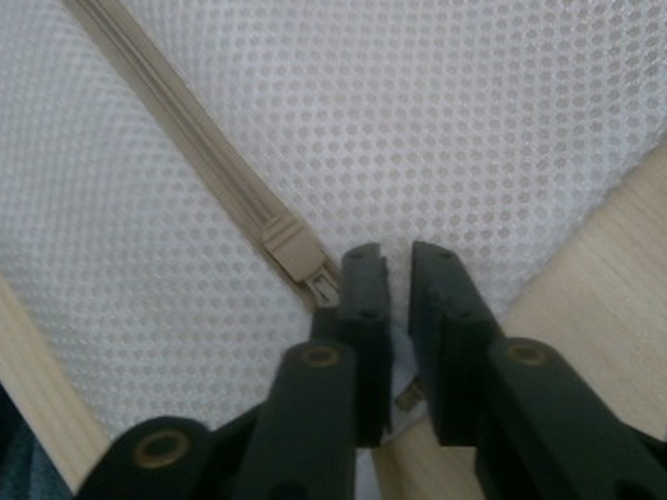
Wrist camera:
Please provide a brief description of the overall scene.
A white mesh fabric item with a beige zipper lies on a pale wood-grained surface. The dark jaws of a gripper extend into view from the bottom, close to the zipper slider. A small area of dark blue material is visible in the lower left corner.

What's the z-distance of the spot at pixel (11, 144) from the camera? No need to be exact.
0.14 m.

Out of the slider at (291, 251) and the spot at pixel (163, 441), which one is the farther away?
The slider at (291, 251) is more distant.

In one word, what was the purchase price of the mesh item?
Unknown

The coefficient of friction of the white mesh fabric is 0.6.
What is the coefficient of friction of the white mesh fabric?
It is 0.6.

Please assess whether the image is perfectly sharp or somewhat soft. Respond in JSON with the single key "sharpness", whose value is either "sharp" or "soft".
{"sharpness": "soft"}

